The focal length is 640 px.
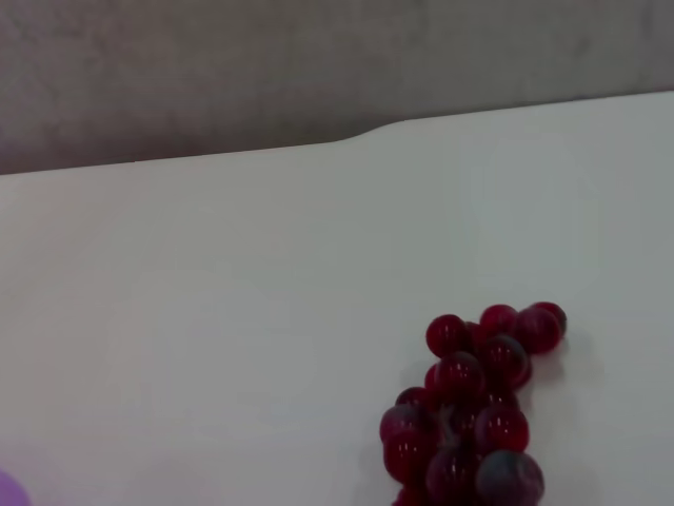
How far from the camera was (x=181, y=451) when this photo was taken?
0.907 ft

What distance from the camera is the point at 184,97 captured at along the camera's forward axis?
0.506 m

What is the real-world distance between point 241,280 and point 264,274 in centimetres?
1.4

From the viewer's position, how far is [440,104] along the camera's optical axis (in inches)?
18.83

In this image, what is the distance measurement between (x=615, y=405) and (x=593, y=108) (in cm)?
26.7

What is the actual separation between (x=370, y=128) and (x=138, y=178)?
7.20 inches

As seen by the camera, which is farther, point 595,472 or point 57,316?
point 57,316

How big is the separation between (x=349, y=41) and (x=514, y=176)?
0.510ft

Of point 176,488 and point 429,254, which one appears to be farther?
point 429,254

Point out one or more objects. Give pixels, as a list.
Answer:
- purple plate [7,491]

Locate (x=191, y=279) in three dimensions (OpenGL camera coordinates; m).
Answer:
(-0.090, -0.015, -0.378)

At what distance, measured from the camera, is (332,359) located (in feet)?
1.005

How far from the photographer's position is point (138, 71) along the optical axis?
0.498 m

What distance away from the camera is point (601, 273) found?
32.6cm

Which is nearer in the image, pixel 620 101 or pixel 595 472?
pixel 595 472

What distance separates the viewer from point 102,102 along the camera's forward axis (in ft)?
1.704

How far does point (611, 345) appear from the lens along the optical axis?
0.287 meters

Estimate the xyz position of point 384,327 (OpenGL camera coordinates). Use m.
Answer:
(0.020, -0.036, -0.319)
